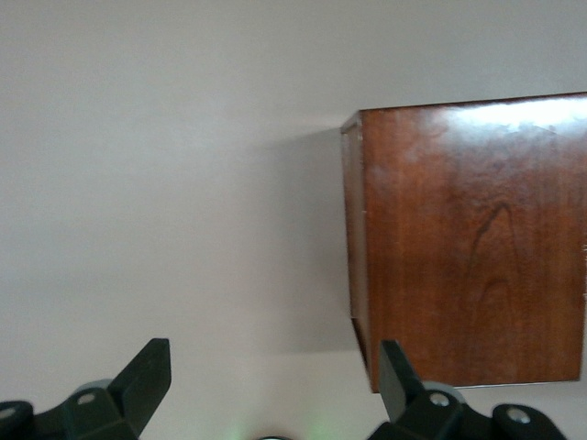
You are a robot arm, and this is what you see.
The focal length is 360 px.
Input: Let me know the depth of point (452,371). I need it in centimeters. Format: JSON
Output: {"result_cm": 43.4}
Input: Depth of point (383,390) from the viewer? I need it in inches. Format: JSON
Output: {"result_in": 5.5}
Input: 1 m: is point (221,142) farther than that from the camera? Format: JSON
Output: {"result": false}
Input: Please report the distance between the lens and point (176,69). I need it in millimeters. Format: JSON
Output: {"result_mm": 583}
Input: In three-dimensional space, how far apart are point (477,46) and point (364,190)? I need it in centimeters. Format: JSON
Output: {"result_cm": 36.6}
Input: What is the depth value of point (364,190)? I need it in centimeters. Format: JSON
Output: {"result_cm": 39.9}
